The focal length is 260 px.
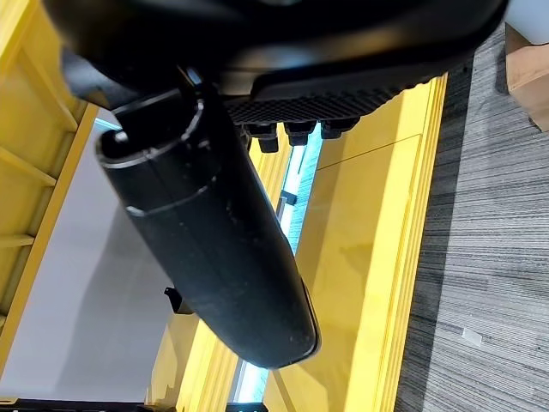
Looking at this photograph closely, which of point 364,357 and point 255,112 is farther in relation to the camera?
point 364,357

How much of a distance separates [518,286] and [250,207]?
67.6 cm

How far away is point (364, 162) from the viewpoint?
2.207 ft

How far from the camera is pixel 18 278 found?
2.055 ft

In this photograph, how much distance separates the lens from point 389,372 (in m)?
0.437

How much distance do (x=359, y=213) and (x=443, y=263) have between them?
249 mm

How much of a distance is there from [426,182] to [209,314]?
1.837 ft

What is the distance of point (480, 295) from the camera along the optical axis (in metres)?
0.562

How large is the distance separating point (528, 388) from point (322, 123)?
64.9cm

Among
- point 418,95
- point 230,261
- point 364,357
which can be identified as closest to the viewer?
point 230,261

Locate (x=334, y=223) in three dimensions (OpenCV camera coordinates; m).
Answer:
(0.167, 0.027, 0.709)

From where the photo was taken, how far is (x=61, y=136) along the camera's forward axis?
0.633m

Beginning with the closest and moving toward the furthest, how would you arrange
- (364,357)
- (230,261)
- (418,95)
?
(230,261)
(364,357)
(418,95)

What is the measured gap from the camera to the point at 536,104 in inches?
17.23

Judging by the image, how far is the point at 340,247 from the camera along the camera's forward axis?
0.654 metres

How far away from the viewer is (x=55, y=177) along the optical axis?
2.118 ft

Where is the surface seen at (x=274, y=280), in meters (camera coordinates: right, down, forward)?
(0.000, 0.018, 0.070)

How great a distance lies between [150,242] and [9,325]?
86.0cm

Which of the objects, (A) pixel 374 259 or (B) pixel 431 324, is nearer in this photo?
(A) pixel 374 259

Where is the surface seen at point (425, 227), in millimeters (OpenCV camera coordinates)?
(418, 37, 716)

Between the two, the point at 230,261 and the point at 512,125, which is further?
the point at 512,125

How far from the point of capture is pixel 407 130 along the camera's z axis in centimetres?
56.2

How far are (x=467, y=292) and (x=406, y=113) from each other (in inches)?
16.72
